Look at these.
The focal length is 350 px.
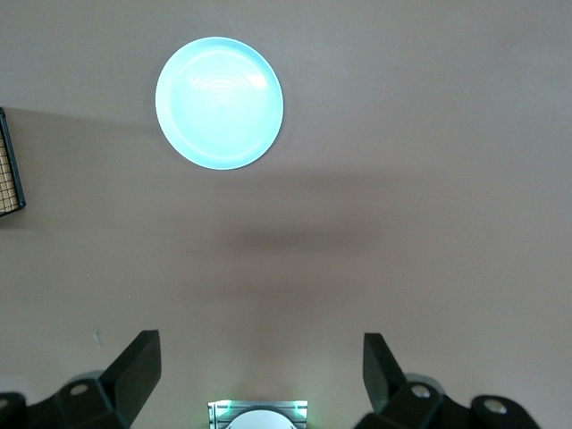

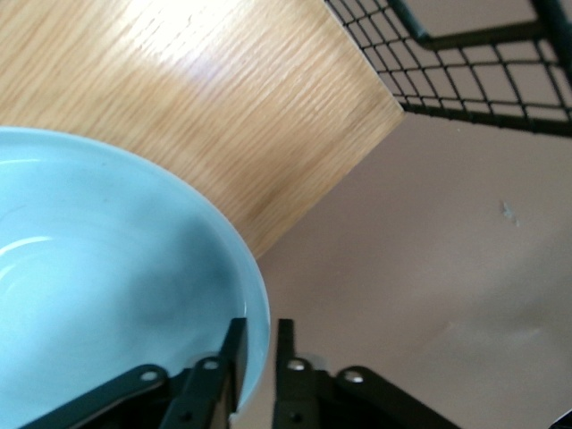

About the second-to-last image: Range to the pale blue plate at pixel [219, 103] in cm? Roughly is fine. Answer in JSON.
{"value_cm": 52}
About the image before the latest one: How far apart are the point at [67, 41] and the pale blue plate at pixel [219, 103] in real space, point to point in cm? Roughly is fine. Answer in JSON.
{"value_cm": 23}
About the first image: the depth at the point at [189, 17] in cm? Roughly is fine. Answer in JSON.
{"value_cm": 49}
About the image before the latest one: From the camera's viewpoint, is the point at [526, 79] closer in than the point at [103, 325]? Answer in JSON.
{"value": true}
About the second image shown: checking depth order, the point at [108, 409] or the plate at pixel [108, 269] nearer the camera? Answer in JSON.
{"value": "point at [108, 409]"}
